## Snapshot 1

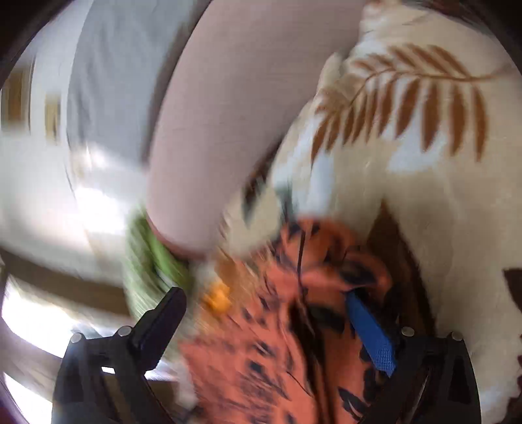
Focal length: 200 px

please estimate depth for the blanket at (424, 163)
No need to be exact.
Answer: 9cm
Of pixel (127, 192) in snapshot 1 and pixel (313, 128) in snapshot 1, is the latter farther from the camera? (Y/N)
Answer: N
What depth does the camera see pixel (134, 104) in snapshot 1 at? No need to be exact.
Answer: 32cm
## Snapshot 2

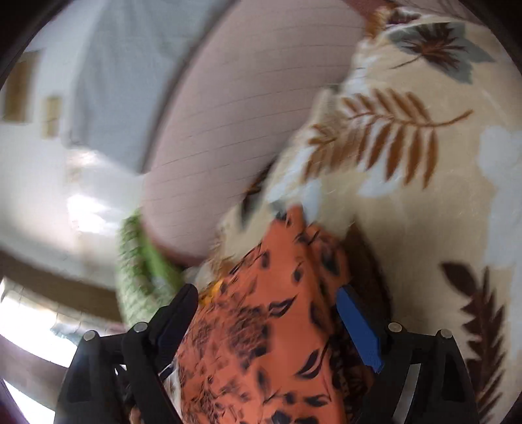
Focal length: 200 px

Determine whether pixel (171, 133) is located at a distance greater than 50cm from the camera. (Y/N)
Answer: N
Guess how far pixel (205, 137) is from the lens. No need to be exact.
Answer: 33cm
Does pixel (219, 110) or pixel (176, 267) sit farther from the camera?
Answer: Pixel (176, 267)
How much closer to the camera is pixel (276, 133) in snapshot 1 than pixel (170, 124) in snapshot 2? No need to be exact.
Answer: 8cm
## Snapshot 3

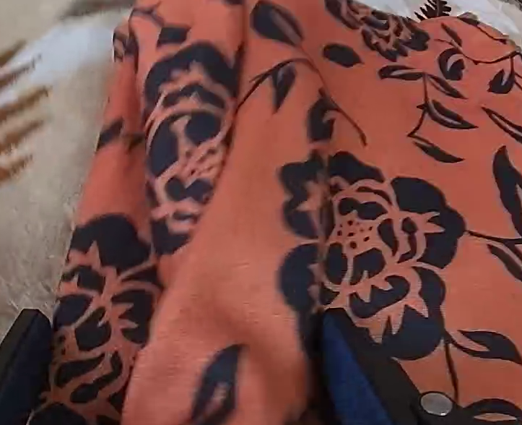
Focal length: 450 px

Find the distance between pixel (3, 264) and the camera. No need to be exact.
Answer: 13cm
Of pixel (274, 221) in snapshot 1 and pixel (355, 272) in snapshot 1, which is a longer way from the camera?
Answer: Pixel (274, 221) in snapshot 1
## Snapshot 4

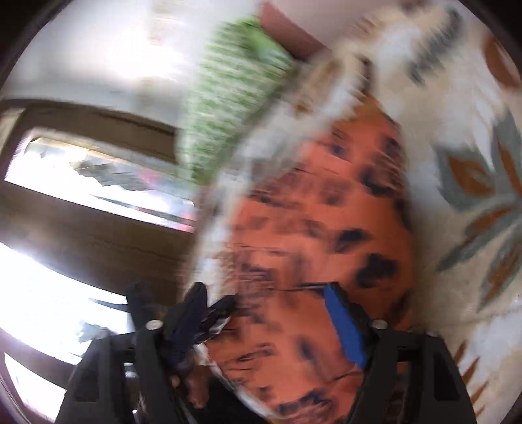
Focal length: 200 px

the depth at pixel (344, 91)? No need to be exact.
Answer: 23cm
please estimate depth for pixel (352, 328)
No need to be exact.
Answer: 7cm
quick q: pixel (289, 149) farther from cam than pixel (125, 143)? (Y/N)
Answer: N
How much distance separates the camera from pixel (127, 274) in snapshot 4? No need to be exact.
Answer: 86cm
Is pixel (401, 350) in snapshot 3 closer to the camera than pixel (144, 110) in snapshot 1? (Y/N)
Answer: Y
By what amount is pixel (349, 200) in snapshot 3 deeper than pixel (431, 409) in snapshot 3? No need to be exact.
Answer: 6cm
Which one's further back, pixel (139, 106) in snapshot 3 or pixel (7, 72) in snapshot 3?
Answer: Pixel (7, 72) in snapshot 3
